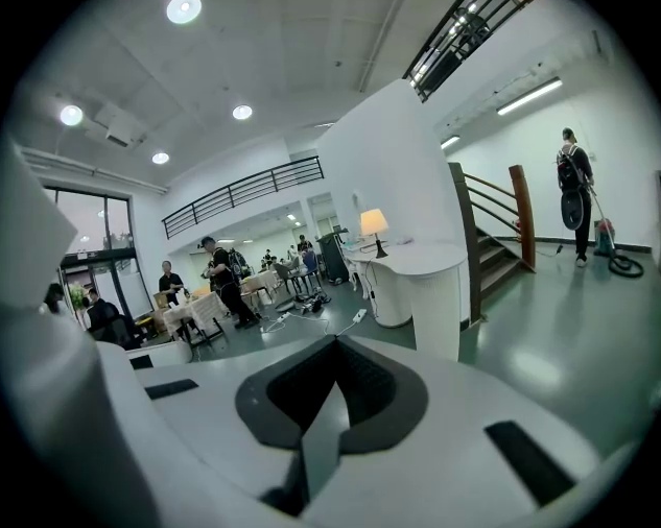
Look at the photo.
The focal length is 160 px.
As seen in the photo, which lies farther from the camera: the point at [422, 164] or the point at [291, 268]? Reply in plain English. It would be the point at [291, 268].
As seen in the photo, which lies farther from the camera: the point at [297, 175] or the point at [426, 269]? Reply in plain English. It would be the point at [297, 175].
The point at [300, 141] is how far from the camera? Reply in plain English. 4.74 m or so.
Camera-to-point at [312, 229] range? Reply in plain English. About 4.75 m.
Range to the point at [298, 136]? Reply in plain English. Close to 4.63 m.
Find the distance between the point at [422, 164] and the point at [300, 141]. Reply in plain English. Estimated: 5.54 m.
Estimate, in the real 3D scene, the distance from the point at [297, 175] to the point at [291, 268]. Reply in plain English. Approximately 3.02 m.
